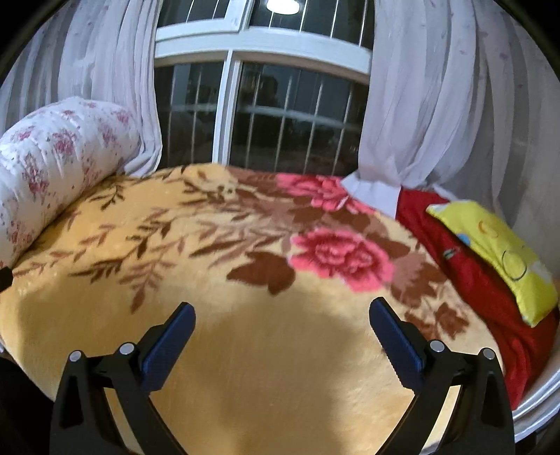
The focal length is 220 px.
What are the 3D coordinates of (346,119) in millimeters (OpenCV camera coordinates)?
(224, -433, 642)

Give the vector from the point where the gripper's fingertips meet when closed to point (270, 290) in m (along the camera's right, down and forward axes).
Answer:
(-0.018, 0.029, 0.162)

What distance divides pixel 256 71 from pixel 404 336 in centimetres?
78.7

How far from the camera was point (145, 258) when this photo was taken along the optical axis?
0.938 ft

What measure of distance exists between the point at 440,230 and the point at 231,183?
55.3 cm

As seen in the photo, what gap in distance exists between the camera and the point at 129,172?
52.4cm

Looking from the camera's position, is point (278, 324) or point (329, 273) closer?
point (278, 324)

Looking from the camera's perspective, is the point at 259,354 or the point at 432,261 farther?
the point at 432,261

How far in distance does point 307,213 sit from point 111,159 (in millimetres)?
568

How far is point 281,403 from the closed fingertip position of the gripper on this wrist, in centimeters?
9.7

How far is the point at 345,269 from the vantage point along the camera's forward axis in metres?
0.349

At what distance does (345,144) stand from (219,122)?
0.439 metres

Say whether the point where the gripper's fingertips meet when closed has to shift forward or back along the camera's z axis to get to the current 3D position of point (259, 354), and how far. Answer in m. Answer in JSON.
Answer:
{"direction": "forward", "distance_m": 0.057}

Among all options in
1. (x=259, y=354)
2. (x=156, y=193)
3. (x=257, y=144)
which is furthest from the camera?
(x=257, y=144)

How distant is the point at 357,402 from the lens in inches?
5.62

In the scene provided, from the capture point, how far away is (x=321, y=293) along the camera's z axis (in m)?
0.297

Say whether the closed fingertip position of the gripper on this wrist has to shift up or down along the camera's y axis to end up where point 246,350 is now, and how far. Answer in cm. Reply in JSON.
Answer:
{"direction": "down", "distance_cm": 6.8}

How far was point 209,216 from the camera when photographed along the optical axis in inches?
16.26

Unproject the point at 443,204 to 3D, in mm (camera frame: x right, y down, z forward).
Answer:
(412, -98, 429)

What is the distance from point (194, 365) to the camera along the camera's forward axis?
0.158 metres

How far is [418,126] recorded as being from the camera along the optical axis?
0.456 meters

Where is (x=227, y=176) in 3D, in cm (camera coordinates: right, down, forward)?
(-15.6, -18.9, 57.8)

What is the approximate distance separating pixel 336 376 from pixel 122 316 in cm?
23.3

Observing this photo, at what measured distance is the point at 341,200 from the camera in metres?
0.560

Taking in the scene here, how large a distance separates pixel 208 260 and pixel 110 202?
1.098 feet

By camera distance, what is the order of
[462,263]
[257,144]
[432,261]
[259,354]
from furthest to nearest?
1. [257,144]
2. [432,261]
3. [462,263]
4. [259,354]

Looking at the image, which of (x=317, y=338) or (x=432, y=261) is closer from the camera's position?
(x=317, y=338)
